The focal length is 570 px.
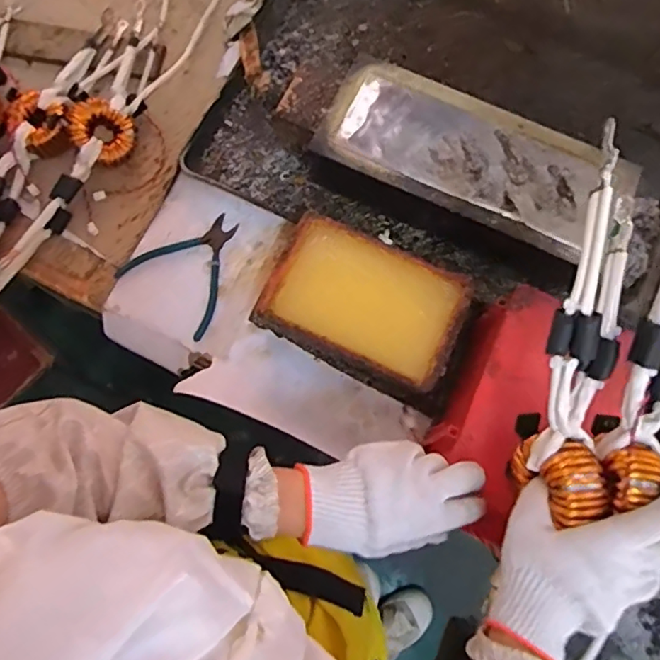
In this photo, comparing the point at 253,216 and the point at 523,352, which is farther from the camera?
the point at 253,216

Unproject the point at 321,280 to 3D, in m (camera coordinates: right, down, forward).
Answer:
(-0.010, -0.053, 0.610)

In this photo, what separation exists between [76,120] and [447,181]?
1.478ft

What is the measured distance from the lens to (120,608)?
0.775 feet

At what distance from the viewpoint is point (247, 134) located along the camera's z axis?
719 mm

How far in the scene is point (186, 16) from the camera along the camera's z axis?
2.570 ft

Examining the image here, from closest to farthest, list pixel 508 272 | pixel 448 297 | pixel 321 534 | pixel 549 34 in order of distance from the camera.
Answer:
pixel 321 534 → pixel 448 297 → pixel 508 272 → pixel 549 34

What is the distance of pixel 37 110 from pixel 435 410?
0.610 m

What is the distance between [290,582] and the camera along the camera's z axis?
0.470 m

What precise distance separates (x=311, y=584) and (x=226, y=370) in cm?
25.1

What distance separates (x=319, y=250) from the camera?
61.3 cm

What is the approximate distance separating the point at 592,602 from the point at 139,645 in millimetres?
307

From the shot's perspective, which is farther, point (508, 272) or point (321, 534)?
point (508, 272)

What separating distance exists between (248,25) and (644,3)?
21.94 inches

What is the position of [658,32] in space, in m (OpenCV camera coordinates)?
(0.450, -0.407, 0.775)

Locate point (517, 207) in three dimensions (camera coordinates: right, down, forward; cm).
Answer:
(20.1, -13.2, 60.8)

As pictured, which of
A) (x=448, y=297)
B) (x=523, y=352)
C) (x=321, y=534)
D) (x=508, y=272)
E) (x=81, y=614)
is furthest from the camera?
(x=508, y=272)

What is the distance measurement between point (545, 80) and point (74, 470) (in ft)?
2.317

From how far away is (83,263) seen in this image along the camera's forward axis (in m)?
0.695

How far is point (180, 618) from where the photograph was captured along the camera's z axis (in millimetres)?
256

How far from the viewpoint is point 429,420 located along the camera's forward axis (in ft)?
2.056

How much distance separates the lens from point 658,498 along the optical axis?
1.299ft
